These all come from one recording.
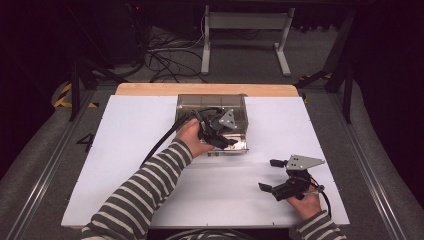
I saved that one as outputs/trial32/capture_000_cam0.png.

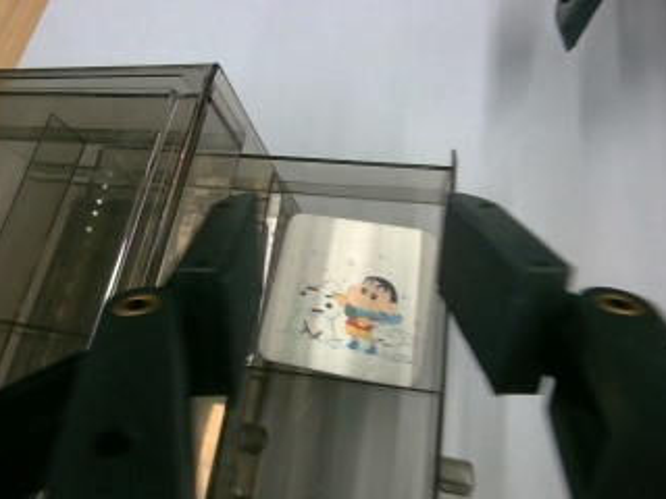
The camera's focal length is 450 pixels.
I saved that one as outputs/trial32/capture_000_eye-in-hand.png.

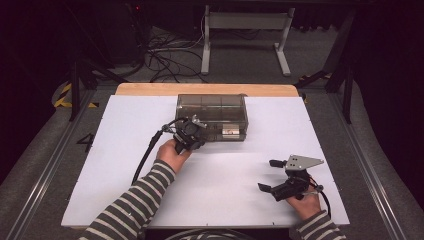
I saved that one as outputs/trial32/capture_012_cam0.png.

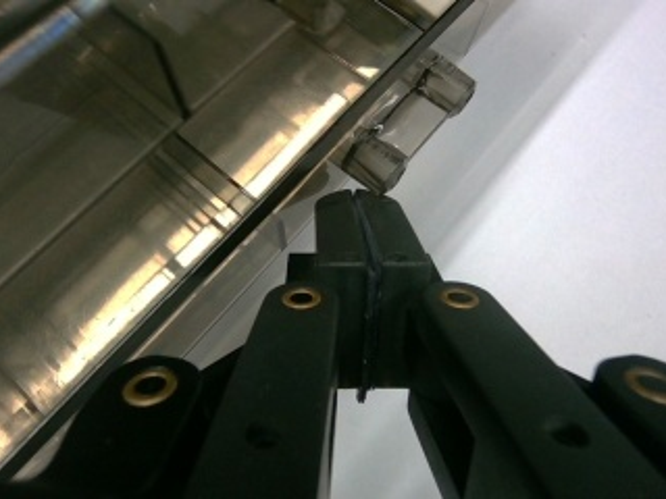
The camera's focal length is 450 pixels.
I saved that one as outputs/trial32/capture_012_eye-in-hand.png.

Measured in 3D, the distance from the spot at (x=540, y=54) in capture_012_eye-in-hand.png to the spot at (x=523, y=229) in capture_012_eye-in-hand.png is 2.9 in.
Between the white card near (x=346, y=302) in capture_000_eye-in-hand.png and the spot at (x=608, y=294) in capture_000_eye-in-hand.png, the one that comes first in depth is the spot at (x=608, y=294) in capture_000_eye-in-hand.png.
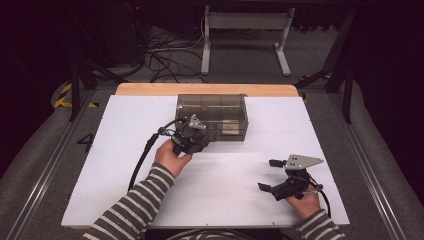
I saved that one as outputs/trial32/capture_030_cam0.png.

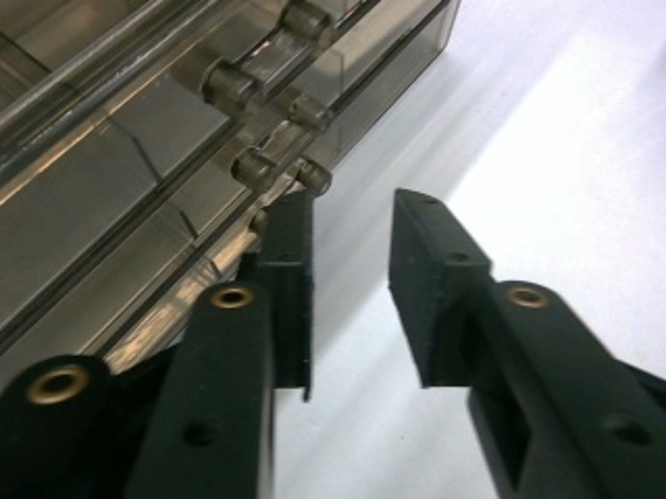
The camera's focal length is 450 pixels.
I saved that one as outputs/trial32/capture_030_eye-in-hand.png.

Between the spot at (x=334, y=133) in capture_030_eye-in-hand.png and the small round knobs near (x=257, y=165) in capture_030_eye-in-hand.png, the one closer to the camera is the small round knobs near (x=257, y=165) in capture_030_eye-in-hand.png.
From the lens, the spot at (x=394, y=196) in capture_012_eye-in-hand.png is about 6.0 in away.
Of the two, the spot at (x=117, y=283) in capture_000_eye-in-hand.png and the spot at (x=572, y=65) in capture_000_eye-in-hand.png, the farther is the spot at (x=572, y=65) in capture_000_eye-in-hand.png.
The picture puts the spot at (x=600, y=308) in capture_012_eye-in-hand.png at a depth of 5.7 in.
